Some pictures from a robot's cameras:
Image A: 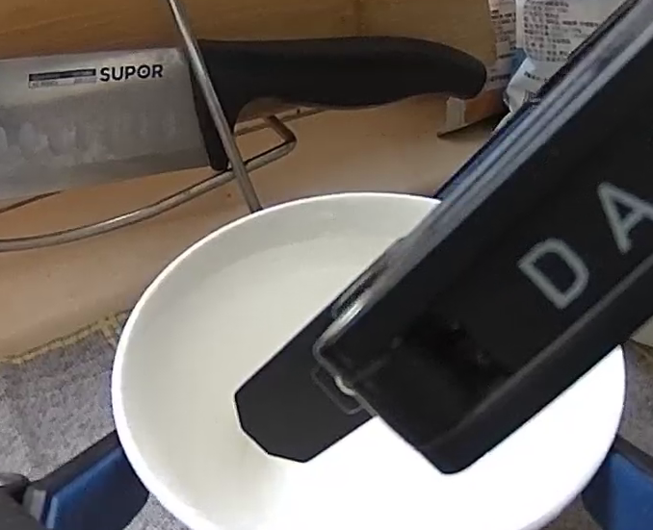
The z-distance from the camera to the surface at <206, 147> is 261 millimeters.
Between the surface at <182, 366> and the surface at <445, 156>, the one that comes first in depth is the surface at <182, 366>.
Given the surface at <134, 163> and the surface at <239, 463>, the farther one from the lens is the surface at <134, 163>.
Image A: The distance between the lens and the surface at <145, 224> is 310 millimeters.
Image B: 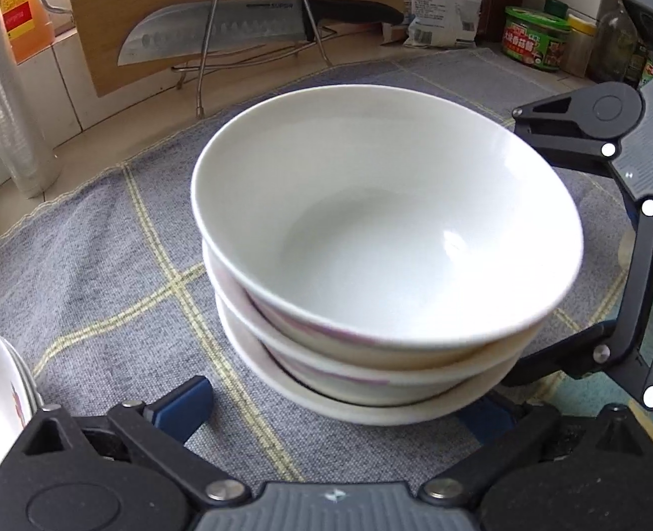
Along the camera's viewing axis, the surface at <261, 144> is 122 millimeters out.
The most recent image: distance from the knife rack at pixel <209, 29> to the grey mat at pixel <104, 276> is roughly 228 millimeters
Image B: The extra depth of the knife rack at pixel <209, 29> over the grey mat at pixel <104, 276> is 76 millimeters.
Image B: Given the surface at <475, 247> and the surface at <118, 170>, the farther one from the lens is the surface at <118, 170>.
